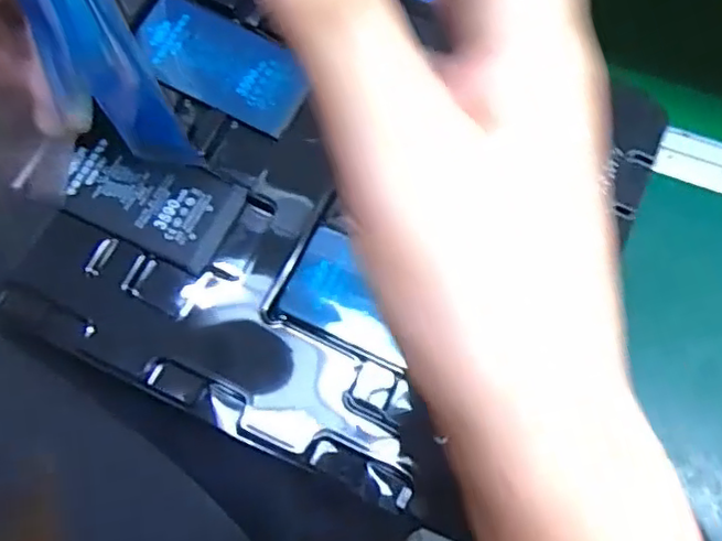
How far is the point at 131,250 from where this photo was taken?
307 mm

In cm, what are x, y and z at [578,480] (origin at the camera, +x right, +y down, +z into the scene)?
(4.5, 4.4, 13.9)

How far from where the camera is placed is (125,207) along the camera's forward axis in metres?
0.31

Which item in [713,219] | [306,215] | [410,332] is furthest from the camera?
[713,219]

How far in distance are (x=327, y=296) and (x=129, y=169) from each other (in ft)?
0.35

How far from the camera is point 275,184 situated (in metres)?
0.31

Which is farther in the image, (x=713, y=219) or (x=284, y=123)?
(x=713, y=219)

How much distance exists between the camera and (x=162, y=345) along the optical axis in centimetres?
29.2

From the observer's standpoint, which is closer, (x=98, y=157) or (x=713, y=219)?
(x=98, y=157)

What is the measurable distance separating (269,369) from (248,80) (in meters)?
0.14

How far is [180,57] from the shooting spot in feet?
1.07

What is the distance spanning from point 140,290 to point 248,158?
0.08 metres

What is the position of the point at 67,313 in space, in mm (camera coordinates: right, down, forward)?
(-123, 18, 298)

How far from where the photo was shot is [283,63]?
325 millimetres

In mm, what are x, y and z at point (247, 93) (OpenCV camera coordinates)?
(-54, -84, 321)

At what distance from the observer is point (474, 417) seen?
0.432 ft

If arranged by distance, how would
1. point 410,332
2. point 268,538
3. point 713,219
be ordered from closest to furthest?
1. point 410,332
2. point 268,538
3. point 713,219

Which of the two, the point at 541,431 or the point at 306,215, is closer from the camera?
the point at 541,431

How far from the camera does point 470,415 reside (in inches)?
5.20

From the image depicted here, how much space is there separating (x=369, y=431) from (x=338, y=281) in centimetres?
6.6

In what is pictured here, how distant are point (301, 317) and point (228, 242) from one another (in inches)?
1.89

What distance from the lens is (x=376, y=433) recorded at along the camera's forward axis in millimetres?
283

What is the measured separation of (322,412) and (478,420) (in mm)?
161
